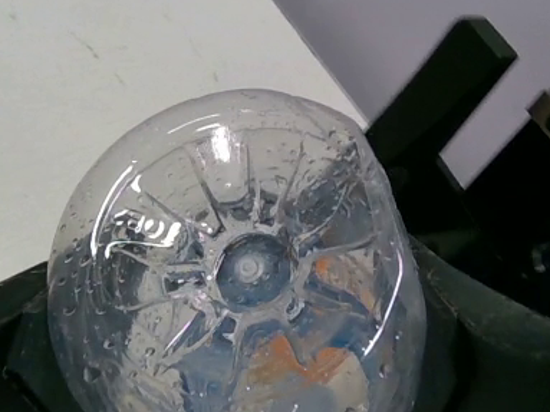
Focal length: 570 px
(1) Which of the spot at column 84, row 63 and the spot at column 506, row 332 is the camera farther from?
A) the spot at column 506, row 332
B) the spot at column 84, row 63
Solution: B)
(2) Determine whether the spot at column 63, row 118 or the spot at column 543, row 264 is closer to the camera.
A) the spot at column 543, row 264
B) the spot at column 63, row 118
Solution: A)
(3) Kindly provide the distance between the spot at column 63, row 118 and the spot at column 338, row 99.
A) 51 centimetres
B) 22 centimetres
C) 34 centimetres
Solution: C)
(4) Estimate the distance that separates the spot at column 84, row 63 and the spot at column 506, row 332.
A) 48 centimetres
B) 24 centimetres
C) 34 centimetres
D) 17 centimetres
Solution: A)
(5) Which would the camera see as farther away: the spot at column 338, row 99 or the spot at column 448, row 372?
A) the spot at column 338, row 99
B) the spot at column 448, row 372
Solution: A)
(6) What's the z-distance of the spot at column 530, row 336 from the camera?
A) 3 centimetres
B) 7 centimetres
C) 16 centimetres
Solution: B)
